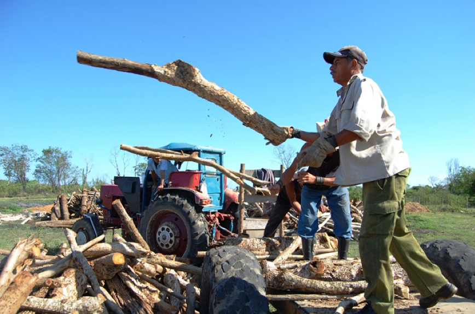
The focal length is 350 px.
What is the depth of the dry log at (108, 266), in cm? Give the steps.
Opposite edges: (94, 271), (126, 260)
Actual size ≈ 30.8 cm
Size in pixels = √((126 - 94)² + (271 - 260)²) = 34 px
Distance = focal length × actual size / size in pixels = 350 × 30.8 / 34 = 317.1 cm
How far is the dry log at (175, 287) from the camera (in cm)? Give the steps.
Opposite edges: (169, 270), (177, 309)
Actual size ≈ 40.6 cm
Size in pixels = √((177 - 169)² + (309 - 270)²) = 40 px
Distance = focal length × actual size / size in pixels = 350 × 40.6 / 40 = 355.2 cm
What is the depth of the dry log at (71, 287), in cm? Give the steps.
Opposite edges: (78, 269), (60, 299)
Actual size ≈ 29.3 cm
Size in pixels = √((78 - 60)² + (299 - 269)²) = 35 px
Distance = focal length × actual size / size in pixels = 350 × 29.3 / 35 = 293.0 cm
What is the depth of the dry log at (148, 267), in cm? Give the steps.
Opposite edges: (130, 260), (162, 272)
Actual size ≈ 34.7 cm
Size in pixels = √((162 - 130)² + (272 - 260)²) = 34 px
Distance = focal length × actual size / size in pixels = 350 × 34.7 / 34 = 357.2 cm
